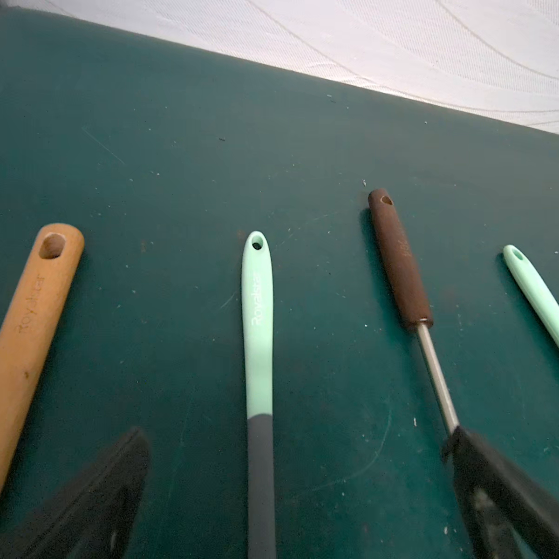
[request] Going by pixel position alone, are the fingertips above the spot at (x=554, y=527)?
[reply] yes
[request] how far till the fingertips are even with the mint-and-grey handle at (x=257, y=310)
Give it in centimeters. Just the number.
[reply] 8.7
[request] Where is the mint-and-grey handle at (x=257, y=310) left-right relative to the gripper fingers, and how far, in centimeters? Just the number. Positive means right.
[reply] -2.4
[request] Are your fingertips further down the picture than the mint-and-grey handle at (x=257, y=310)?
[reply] yes
